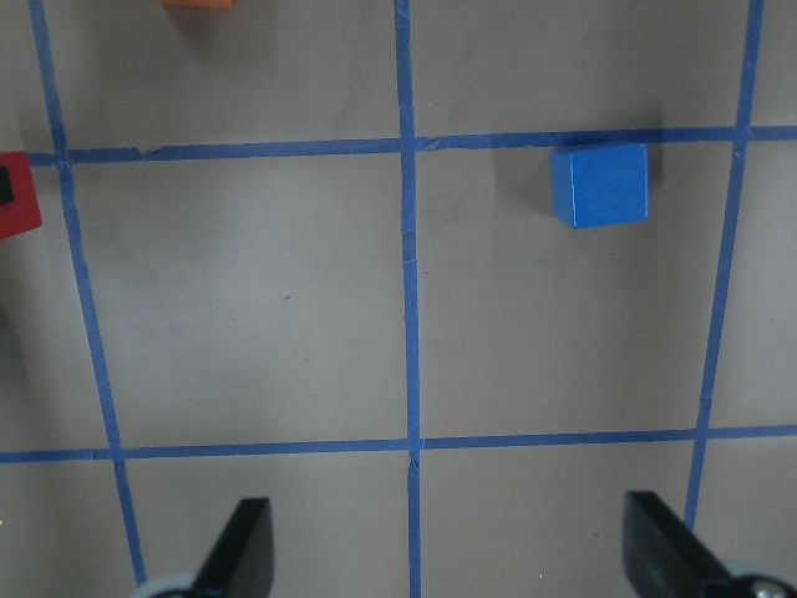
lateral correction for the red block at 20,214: 0.253 m left.
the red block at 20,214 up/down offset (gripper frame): 0.092 m up.
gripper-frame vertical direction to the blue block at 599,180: Up.
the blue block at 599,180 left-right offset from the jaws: 0.114 m right.
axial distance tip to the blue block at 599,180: 0.219 m.
